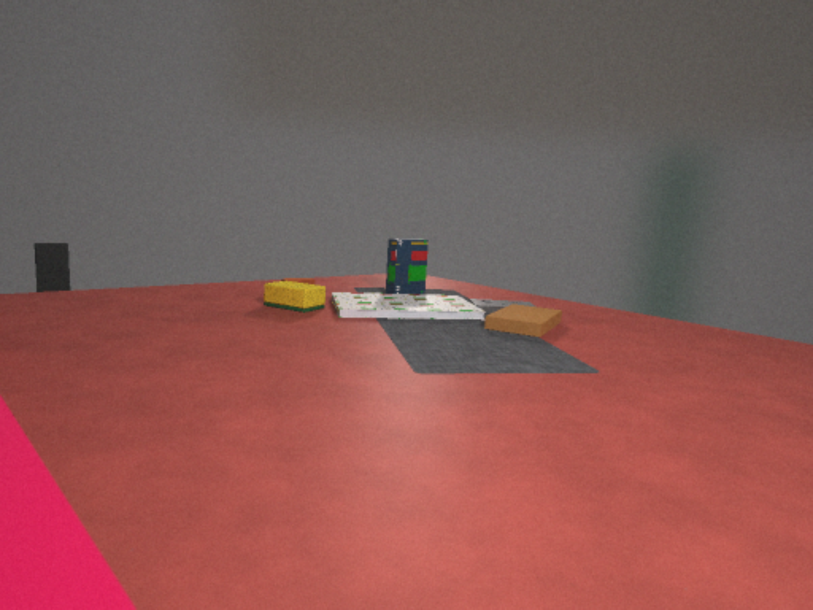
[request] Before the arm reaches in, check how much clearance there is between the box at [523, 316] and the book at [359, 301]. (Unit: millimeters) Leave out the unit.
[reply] 24
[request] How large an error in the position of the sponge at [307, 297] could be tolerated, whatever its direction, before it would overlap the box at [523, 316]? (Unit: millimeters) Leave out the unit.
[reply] 271
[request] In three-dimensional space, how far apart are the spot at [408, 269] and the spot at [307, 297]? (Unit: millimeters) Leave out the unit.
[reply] 282
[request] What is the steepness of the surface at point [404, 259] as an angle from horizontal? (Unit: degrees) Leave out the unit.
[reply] 90
